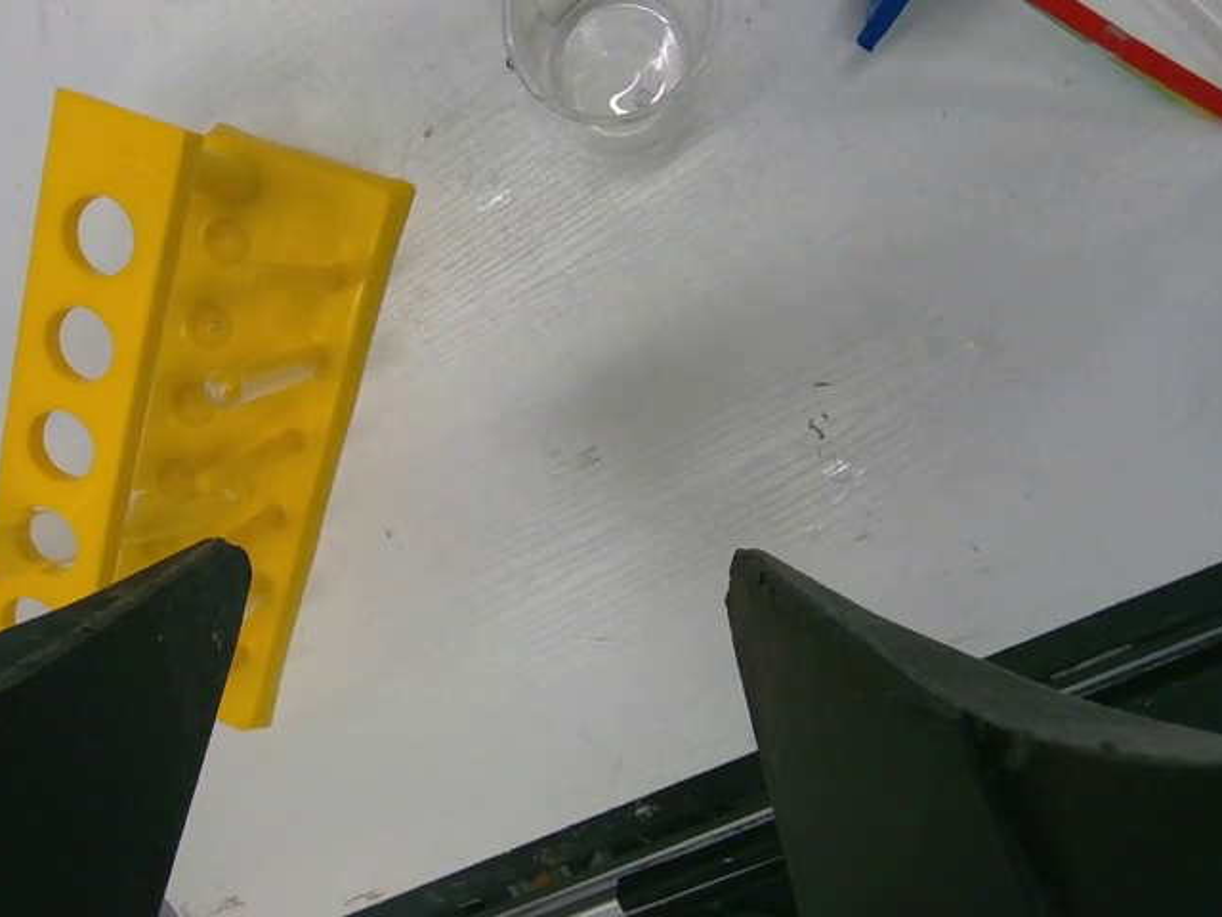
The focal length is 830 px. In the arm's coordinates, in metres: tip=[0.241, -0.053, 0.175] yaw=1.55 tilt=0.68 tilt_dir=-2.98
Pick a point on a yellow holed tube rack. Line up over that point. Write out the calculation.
Yellow holed tube rack: at (237, 306)
Where the gripper would land: (567, 416)
Gap right in the image ≈ -0.123 m
Gap up in the image ≈ 0.040 m
Image right, in the arm's axes = (cos(yaw), sin(yaw)) = (cos(1.55), sin(1.55)) = (0.021, 1.000)
Image up, in the arm's axes = (-sin(yaw), cos(yaw)) = (-1.000, 0.021)
Move = gap right * image right + gap up * image up = -0.123 * (0.021, 1.000) + 0.040 * (-1.000, 0.021) = (-0.043, -0.122) m
Goal = tip + move = (0.241, -0.053) + (-0.043, -0.122) = (0.198, -0.175) m
Distance to move = sqrt((-0.043)^2 + (-0.122)^2) = 0.129 m
Lined up before moving (within 0.02 m)? 0.129 >= 0.02, so no
